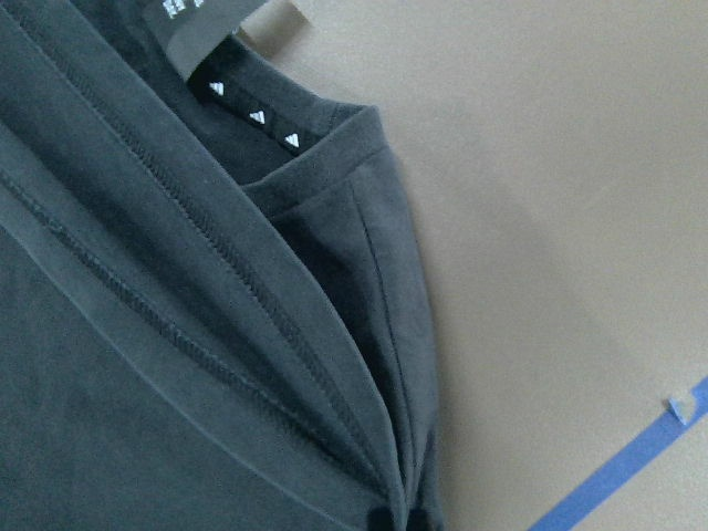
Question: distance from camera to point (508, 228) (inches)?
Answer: 7.7

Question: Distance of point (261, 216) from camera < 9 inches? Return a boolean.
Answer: true

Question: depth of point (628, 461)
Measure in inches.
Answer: 7.5

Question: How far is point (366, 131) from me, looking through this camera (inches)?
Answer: 7.5

